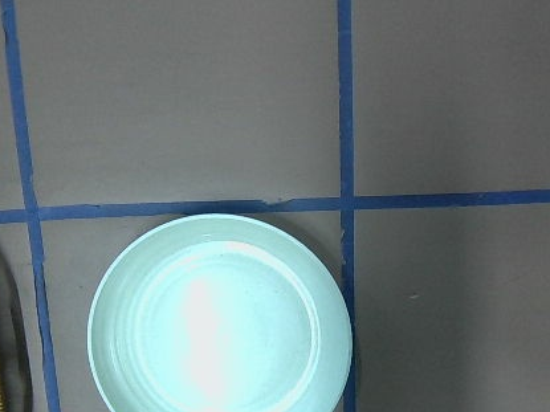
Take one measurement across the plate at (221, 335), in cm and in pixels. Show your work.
Real size ~ 20.0 cm
Edge pixels: (108, 268), (332, 411)
Apparent size = sqrt((332 - 108)**2 + (411 - 268)**2) = 266 px
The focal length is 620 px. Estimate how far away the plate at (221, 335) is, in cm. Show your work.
Distance = focal length * real size / apparent size = 620 * 20.0 / 266 = 46.6 cm
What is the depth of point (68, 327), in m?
0.488
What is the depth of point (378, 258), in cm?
47.4
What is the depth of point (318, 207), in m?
0.467
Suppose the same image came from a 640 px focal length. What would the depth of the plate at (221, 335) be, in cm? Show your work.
Distance = focal length * real size / apparent size = 640 * 20.0 / 266 = 48.1 cm
